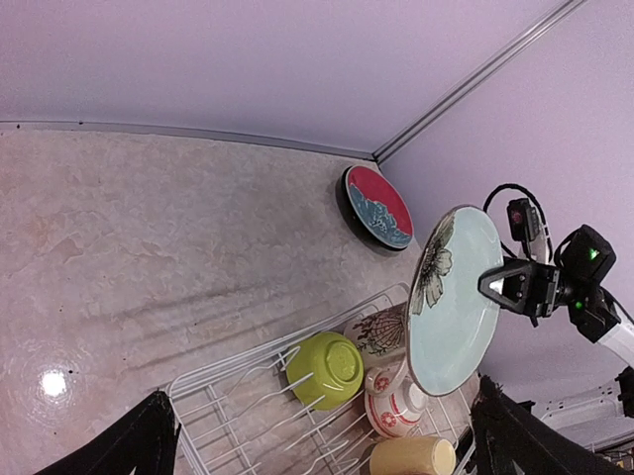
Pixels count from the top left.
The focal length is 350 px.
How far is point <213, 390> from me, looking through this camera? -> About 37.7 cm.
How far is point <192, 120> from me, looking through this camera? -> About 57.7 cm.
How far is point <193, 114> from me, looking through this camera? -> About 56.8 cm.
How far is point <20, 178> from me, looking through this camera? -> About 32.5 cm.
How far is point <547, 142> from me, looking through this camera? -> About 69.5 cm.
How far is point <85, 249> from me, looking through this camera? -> About 35.4 cm.
